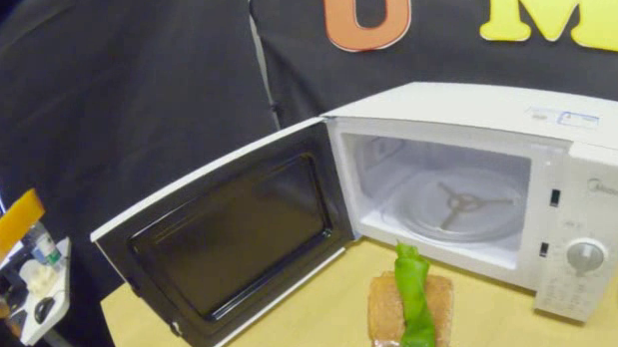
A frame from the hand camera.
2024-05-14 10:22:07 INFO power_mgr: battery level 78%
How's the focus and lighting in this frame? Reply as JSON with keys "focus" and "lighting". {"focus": "slightly soft", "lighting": "adequate"}
Looking at this photo, what's the depth of the open white microwave at (495, 180)? No need to be exact. 55 cm.
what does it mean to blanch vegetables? Boil briefly, then chill in ice water
From the camera, how far is the lettuce-wrapped bread sandwich at (407, 340)? No need to be exact. 10 cm.
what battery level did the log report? 78%
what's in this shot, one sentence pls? A white microwave with its door open sits on a light wood-coloured table in front of a dark backdrop, with a piece of bread and something green and leafy on top in front of it.
